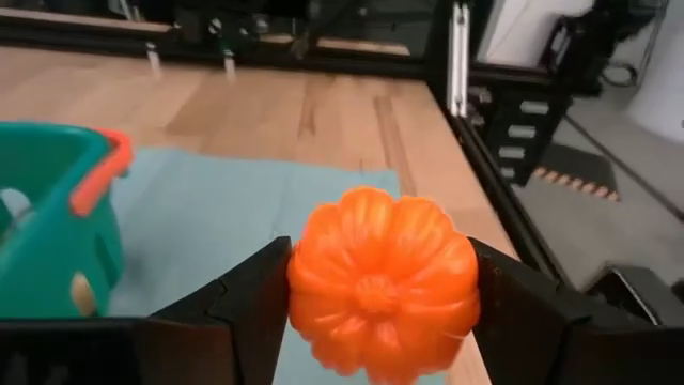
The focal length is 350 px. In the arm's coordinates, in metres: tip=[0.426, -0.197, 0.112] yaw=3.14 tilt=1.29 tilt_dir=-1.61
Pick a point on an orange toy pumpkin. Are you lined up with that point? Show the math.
Orange toy pumpkin: pixel (383, 266)
Spot straight below the gripper: (377, 257)
Offset right in the image: about -0.003 m
Offset up in the image: about -0.018 m
Image right, in the arm's axes = (cos(yaw), sin(yaw)) = (cos(3.14), sin(3.14)) = (-1.000, 0.002)
Image up, in the arm's axes = (-sin(yaw), cos(yaw)) = (-0.002, -1.000)
Move = offset right * image right + offset up * image up = -0.003 * (-1.000, 0.002) + (-0.018) * (-0.002, -1.000) = (0.003, 0.018) m
Goal = tip + move = (0.426, -0.197) + (0.003, 0.018) = (0.429, -0.179) m
Distance to move = sqrt(0.003^2 + 0.018^2) = 0.018 m
Lined up (within 0.02 m)? 0.018 < 0.02, so yes
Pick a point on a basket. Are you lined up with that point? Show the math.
Basket: pixel (62, 160)
Spot straight below the gripper: (377, 257)
Offset right in the image: about -0.167 m
Offset up in the image: about 0.092 m
Image right, in the arm's axes = (cos(yaw), sin(yaw)) = (cos(3.14), sin(3.14)) = (-1.000, 0.002)
Image up, in the arm's axes = (-sin(yaw), cos(yaw)) = (-0.002, -1.000)
Move = offset right * image right + offset up * image up = -0.167 * (-1.000, 0.002) + 0.092 * (-0.002, -1.000) = (0.167, -0.092) m
Goal = tip + move = (0.426, -0.197) + (0.167, -0.092) = (0.593, -0.289) m
Distance to move = sqrt(0.167^2 + (-0.092)^2) = 0.191 m
Lined up (within 0.02 m)? 0.191 >= 0.02, so no
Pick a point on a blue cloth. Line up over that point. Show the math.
Blue cloth: pixel (205, 208)
Spot straight below the gripper: (377, 257)
Offset right in the image: about -0.111 m
Offset up in the image: about 0.144 m
Image right, in the arm's axes = (cos(yaw), sin(yaw)) = (cos(3.14), sin(3.14)) = (-1.000, 0.002)
Image up, in the arm's axes = (-sin(yaw), cos(yaw)) = (-0.002, -1.000)
Move = offset right * image right + offset up * image up = -0.111 * (-1.000, 0.002) + 0.144 * (-0.002, -1.000) = (0.111, -0.144) m
Goal = tip + move = (0.426, -0.197) + (0.111, -0.144) = (0.537, -0.341) m
Distance to move = sqrt(0.111^2 + (-0.144)^2) = 0.182 m
Lined up to begin with (within 0.02 m)? 0.182 >= 0.02, so no
